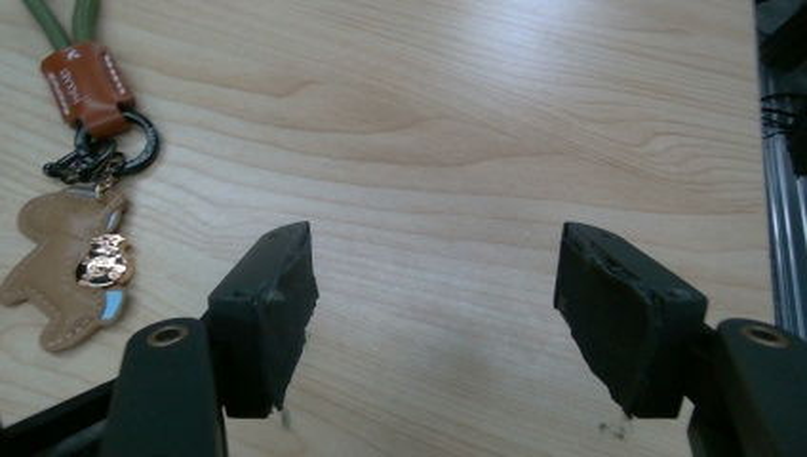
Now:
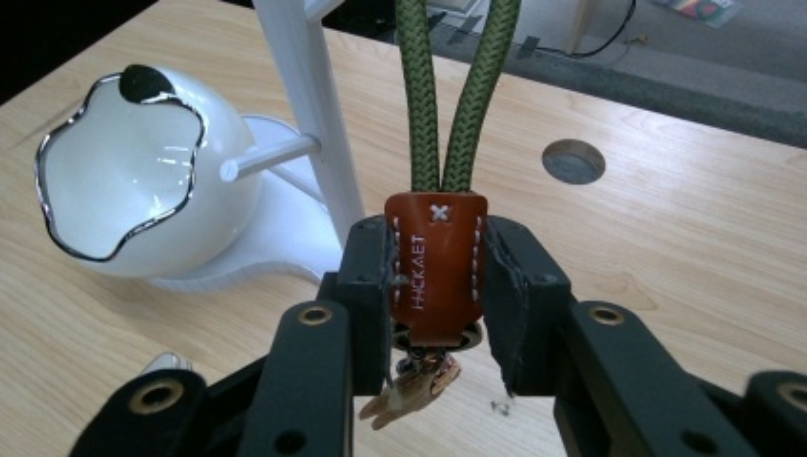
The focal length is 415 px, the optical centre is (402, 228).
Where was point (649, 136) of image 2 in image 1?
out of view
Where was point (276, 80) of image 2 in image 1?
out of view
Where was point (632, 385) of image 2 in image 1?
on the gripper
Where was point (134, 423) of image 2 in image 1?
on the gripper
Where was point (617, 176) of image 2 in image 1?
out of view
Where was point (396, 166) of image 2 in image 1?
out of view
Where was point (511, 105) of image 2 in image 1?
out of view
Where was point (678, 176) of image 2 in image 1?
out of view
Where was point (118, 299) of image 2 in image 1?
out of view
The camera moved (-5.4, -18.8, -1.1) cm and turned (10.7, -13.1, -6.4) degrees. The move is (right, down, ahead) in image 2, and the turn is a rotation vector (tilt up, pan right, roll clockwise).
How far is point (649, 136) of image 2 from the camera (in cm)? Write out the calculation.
Match in image 1: out of view, so can't triangulate
Depth by eye ~ 34.4 cm
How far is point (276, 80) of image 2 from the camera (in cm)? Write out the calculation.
Match in image 1: out of view, so can't triangulate
Depth by eye ~ 42.0 cm
